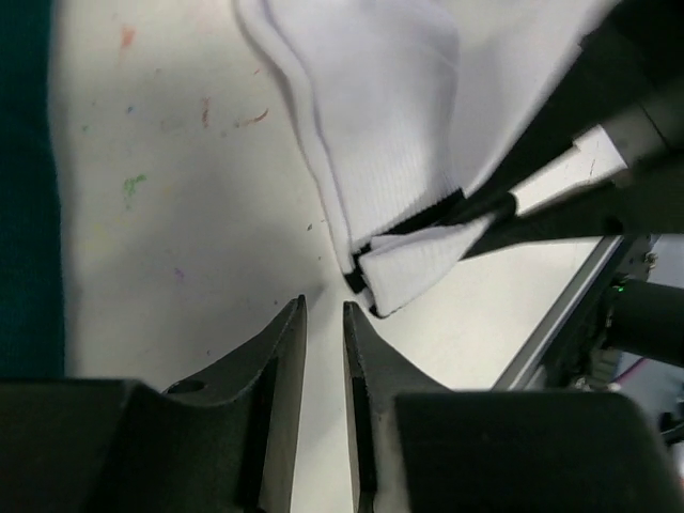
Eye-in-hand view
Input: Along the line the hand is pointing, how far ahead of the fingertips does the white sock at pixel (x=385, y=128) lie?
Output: approx. 3 in
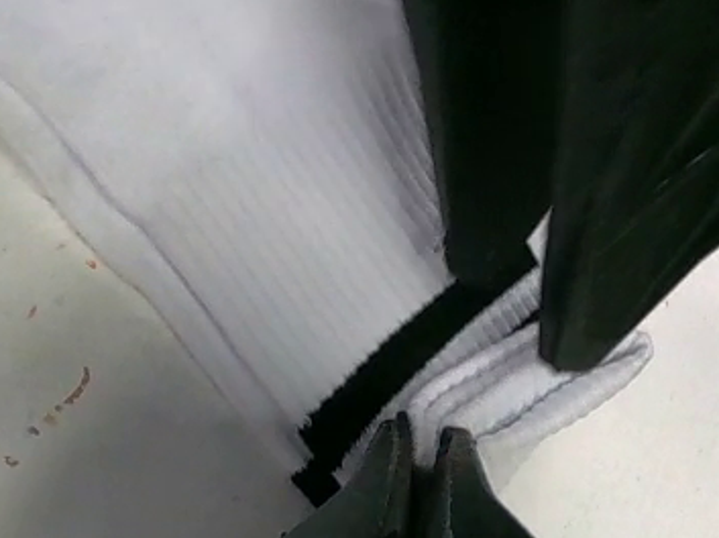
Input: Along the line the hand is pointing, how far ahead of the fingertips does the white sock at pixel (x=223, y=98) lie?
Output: approx. 2 in
